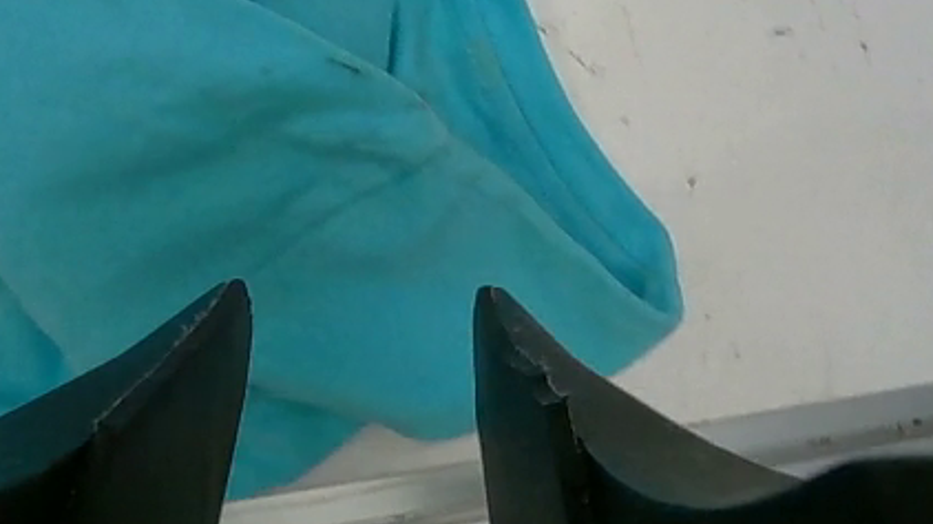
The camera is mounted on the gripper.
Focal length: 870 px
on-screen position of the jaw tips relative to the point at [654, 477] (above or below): above
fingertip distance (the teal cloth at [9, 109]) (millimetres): 106
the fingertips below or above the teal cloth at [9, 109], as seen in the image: below
